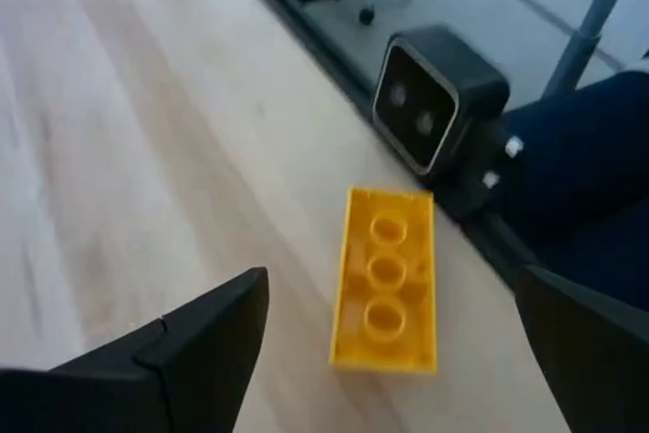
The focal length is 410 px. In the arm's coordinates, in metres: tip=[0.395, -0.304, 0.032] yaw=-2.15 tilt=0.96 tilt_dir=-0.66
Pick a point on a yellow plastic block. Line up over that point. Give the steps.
Yellow plastic block: at (384, 322)
Where the gripper would land: (383, 310)
Gap right in the image ≈ 0.001 m
Gap up in the image ≈ -0.003 m
Image right, in the arm's axes = (cos(yaw), sin(yaw)) = (cos(-2.15), sin(-2.15)) = (-0.547, -0.837)
Image up, in the arm's axes = (-sin(yaw), cos(yaw)) = (0.837, -0.547)
Move = gap right × image right + gap up × image up = 0.001 × (-0.547, -0.837) + (-0.003) × (0.837, -0.547) = (-0.003, 0.001) m
New position = tip + move = (0.395, -0.304) + (-0.003, 0.001) = (0.392, -0.303) m
Distance to move = √((-0.003)² + 0.001²) = 0.003 m
Lined up before moving (within 0.02 m)? 0.003 < 0.02, so yes
